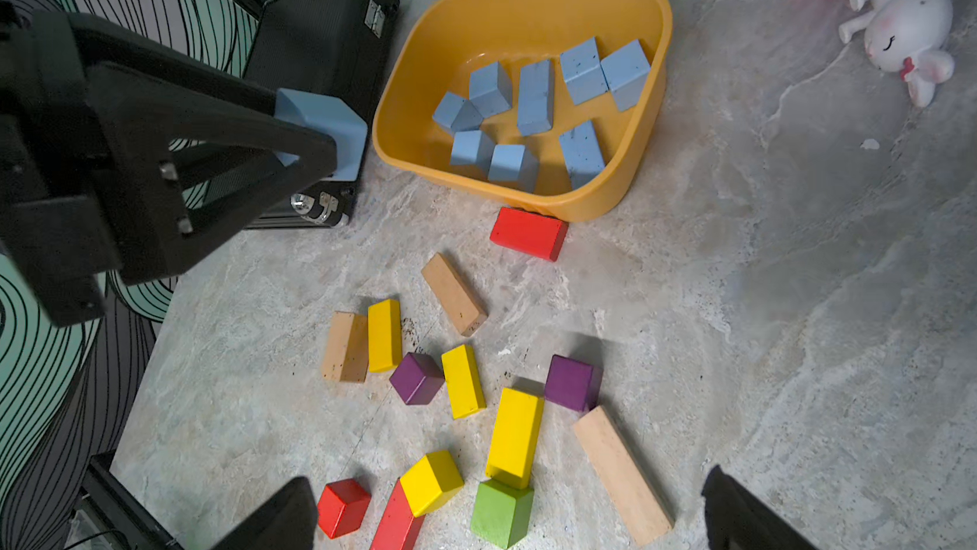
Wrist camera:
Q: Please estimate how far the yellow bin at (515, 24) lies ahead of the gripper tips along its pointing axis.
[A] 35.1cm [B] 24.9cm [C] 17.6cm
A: A
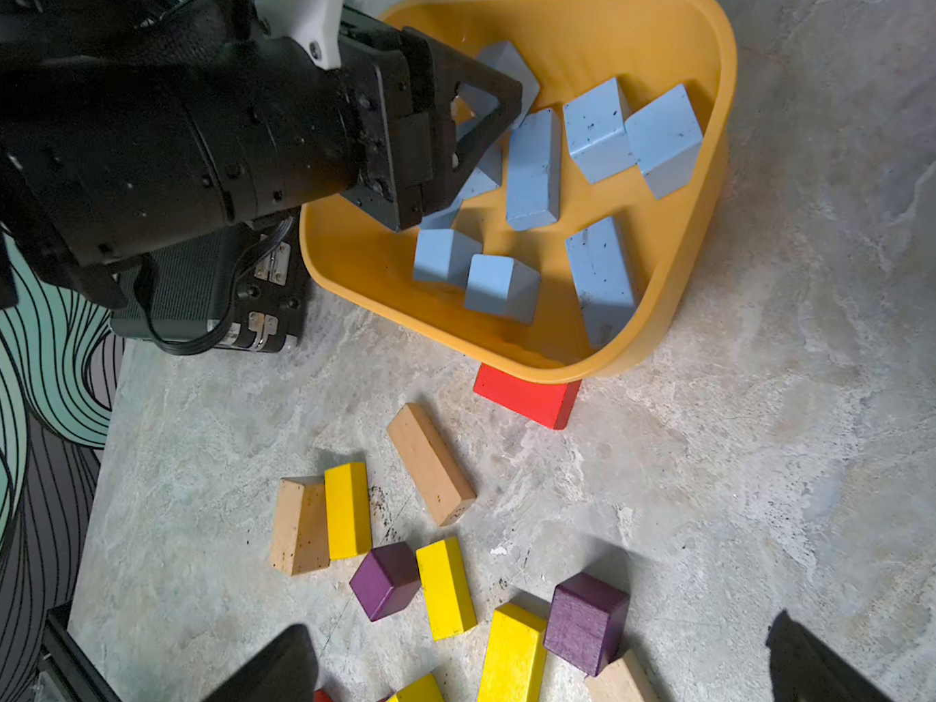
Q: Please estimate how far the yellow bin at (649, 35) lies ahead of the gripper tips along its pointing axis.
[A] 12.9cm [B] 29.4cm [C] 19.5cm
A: C
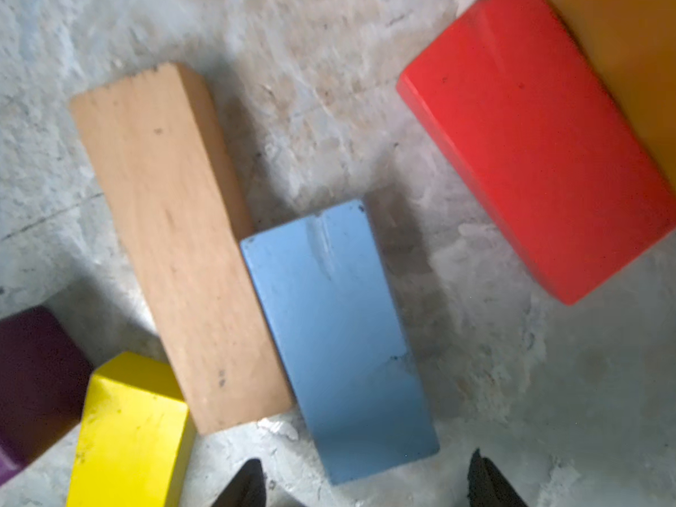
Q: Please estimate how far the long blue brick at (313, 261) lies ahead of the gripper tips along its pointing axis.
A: 1.0cm
